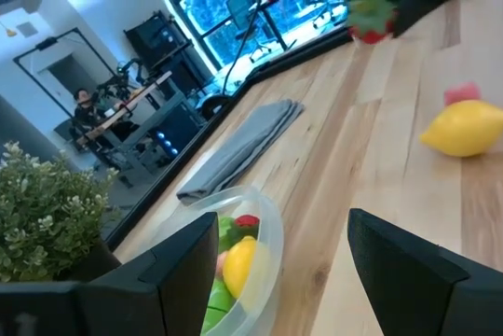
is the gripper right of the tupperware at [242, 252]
yes
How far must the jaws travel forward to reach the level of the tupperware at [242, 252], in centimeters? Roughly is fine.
11 cm
